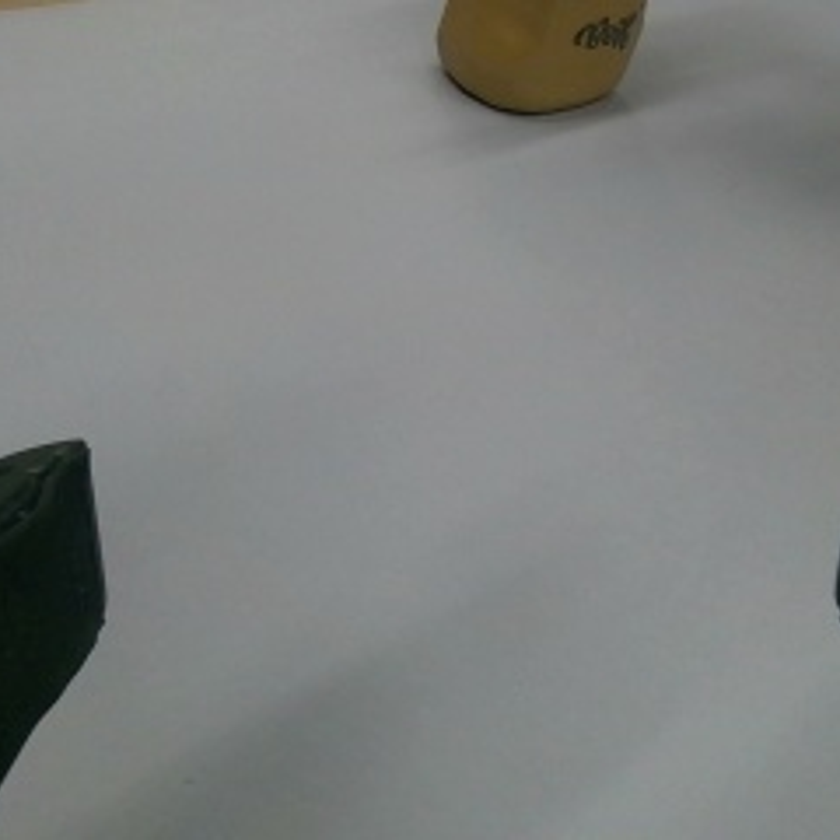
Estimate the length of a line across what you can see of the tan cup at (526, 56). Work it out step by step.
Real size ≈ 7.6 cm
Edge pixels: (442, 56), (628, 56)
Size in pixels = 628 − 442 = 186 px
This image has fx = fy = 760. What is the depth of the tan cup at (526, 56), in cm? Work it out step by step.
Depth = focal length × real size ÷ size in pixels = 760 × 7.6 ÷ 186 = 31.1 cm
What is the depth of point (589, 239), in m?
0.258
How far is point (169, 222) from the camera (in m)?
0.238
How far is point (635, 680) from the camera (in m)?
0.151
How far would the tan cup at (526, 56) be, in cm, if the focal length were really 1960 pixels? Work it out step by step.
Depth = focal length × real size ÷ size in pixels = 1960 × 7.6 ÷ 186 = 80.1 cm
